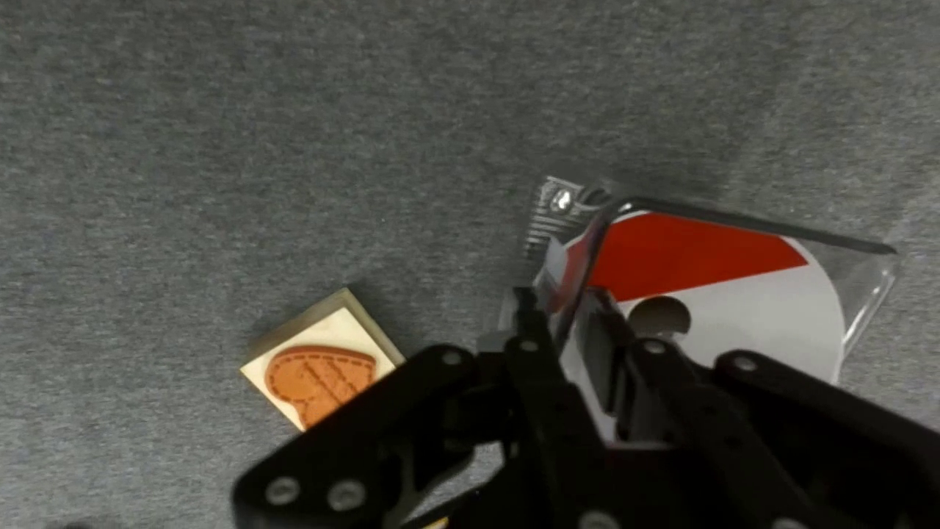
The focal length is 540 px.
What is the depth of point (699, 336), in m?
0.17
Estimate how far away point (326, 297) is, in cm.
22.5
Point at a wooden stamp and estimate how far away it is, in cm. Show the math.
Position in the image: (327, 353)
Edges: (266, 396), (374, 321)
Size in the image = sqrt((374 - 266)^2 + (396 - 321)^2) = 131 px
True size: about 5.1 cm
Depth = focal length * true size / size in the image = 540 * 5.1 / 131 = 21.0 cm
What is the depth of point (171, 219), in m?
0.20
